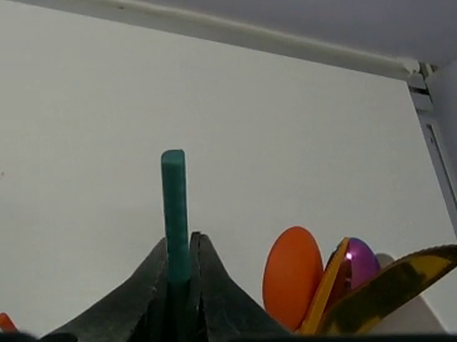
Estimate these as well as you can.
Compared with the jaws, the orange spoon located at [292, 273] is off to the right.
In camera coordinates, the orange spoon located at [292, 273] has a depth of 18.6 cm.
